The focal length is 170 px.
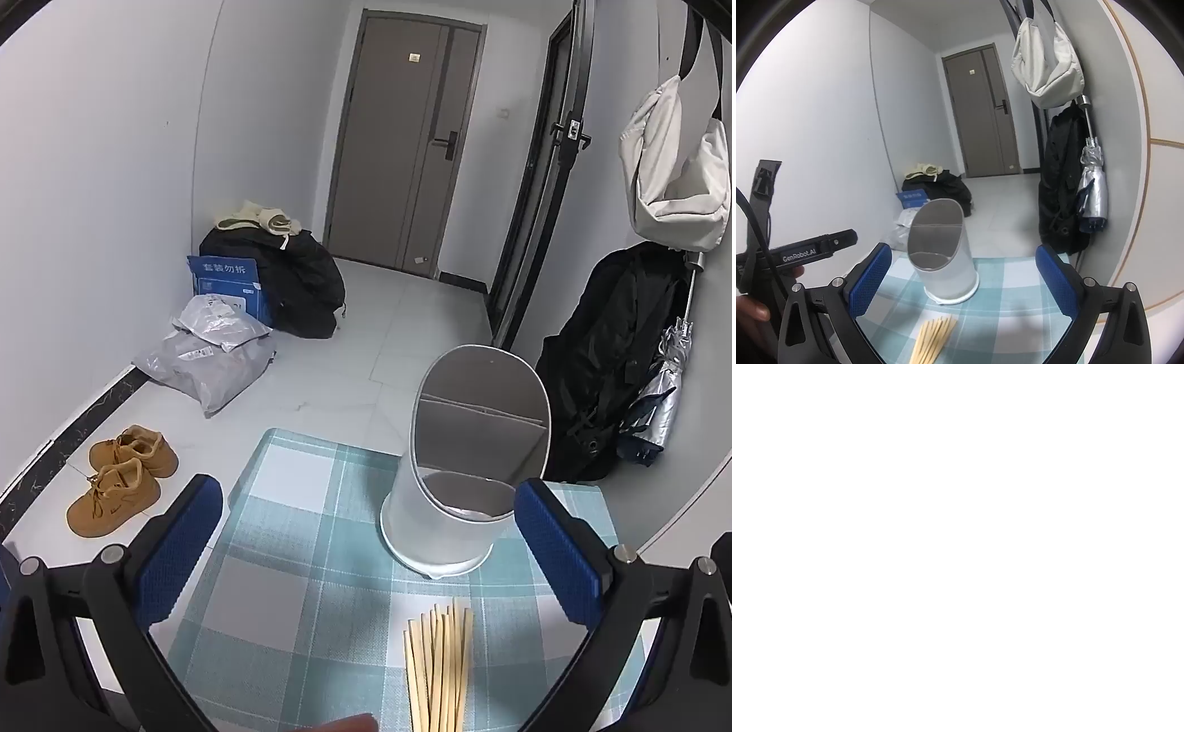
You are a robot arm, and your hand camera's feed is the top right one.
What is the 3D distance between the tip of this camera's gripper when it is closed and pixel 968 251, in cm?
16.5

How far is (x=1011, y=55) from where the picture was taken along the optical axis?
1757mm

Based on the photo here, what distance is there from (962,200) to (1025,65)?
3.922ft

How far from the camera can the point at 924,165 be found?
146.9cm

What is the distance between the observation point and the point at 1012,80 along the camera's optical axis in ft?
6.315

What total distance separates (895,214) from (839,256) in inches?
24.58

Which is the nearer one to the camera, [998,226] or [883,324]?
[883,324]

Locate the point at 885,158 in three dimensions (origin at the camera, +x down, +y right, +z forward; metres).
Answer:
(-0.294, -0.652, 1.291)

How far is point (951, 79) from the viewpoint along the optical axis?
86.54 inches

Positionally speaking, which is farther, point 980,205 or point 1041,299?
point 980,205

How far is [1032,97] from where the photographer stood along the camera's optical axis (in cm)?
36.0

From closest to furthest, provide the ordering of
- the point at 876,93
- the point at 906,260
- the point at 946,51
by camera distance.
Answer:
the point at 906,260
the point at 876,93
the point at 946,51

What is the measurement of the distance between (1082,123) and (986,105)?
7.130ft

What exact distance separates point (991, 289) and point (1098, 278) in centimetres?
32.2

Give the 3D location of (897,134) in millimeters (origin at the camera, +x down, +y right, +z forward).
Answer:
(-549, -616, 1417)

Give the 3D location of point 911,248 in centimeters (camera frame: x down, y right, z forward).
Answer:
(9.8, -9.6, 29.2)

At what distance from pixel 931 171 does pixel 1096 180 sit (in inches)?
49.78

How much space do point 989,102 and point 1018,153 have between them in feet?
2.763

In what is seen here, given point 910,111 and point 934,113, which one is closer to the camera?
point 910,111

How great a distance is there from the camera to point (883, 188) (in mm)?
1255

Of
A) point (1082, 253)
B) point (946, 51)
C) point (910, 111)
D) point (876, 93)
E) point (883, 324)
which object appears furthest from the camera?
point (946, 51)

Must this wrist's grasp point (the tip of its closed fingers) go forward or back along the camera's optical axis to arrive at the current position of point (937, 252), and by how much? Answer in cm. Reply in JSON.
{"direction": "forward", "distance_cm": 18.0}

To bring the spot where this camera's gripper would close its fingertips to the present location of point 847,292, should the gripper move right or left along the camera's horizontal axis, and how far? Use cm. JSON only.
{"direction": "left", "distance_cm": 5.7}

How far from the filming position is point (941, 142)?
222.1 centimetres

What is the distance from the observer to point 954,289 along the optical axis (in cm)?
27.1

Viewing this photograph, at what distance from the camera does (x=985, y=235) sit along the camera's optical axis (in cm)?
120.7

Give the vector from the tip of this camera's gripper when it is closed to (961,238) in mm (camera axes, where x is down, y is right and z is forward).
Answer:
(33, -7, 134)
